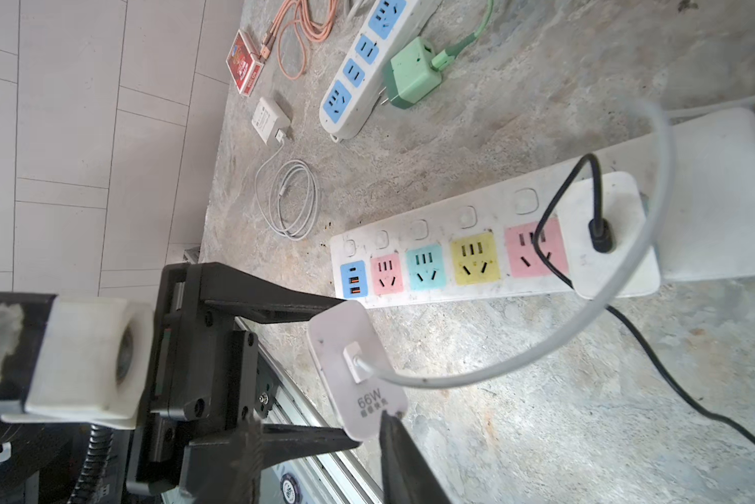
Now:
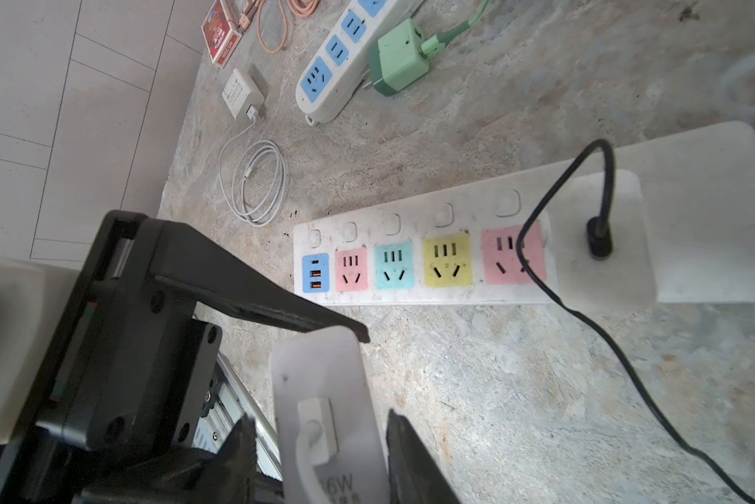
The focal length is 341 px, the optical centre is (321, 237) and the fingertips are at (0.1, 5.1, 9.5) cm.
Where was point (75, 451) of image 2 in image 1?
[177, 426]
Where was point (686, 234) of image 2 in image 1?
[696, 216]
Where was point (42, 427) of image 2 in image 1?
[155, 413]
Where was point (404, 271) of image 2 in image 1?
[435, 271]
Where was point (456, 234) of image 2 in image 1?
[481, 234]
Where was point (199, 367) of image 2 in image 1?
[246, 363]
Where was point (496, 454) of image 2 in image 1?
[539, 434]
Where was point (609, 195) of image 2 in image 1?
[599, 200]
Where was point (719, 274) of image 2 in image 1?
[730, 251]
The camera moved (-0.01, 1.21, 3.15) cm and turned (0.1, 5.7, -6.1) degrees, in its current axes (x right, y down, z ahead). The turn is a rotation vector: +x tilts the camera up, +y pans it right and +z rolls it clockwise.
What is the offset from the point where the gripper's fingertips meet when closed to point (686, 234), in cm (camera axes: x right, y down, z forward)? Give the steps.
Match in image 1: (696, 216)
Lens distortion: small
Without the rotation = (696, 216) rotated by (-0.1, -5.7, 6.1) degrees = (628, 253)
Disparity in x = 628 − 686 = -58 px
Pixels from centre = 628 − 321 = 307 px
Depth = (focal length × move right − pixels from centre × move ahead) ÷ disparity = (341 × (-0.01) − 307 × 3.15) ÷ (-58) = (-3.41 − 967.05) ÷ (-58) = -970.46 ÷ (-58) = 16.7 cm
Right of the camera = (x − centre x) × depth ÷ focal length = (686 − 321) × 16.7 ÷ 341 = 17.9 cm
Down from the camera = (y − centre y) × depth ÷ focal length = (234 − 237) × 16.7 ÷ 341 = -0.1 cm
From the fingertips = (right, down, depth) − fingertips = (17.9, -0.1, 16.7) − (0.1, 5.1, 9.5) = (17.8, -5.2, 7.2) cm
Is that point where the fingertips would close? no
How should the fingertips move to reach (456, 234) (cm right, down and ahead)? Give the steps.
Match in image 1: (481, 234)
Lens distortion: small
Without the rotation = (481, 234) rotated by (-0.1, -5.7, 6.1) degrees = (441, 249)
Disparity in x = 441 − 456 = -15 px
Pixels from centre = 441 − 321 = 120 px
Depth = (focal length × move right − pixels from centre × move ahead) ÷ disparity = (341 × (-0.01) − 120 × 3.15) ÷ (-15) = (-3.41 − 378) ÷ (-15) = -381.41 ÷ (-15) = 25.4 cm
Right of the camera = (x − centre x) × depth ÷ focal length = (456 − 321) × 25.4 ÷ 341 = 10.1 cm
Down from the camera = (y − centre y) × depth ÷ focal length = (234 − 237) × 25.4 ÷ 341 = -0.2 cm
From the fingertips = (right, down, depth) − fingertips = (10.1, -0.2, 25.4) − (0.1, 5.1, 9.5) = (10.0, -5.3, 15.9) cm
Is that point where the fingertips would close? no
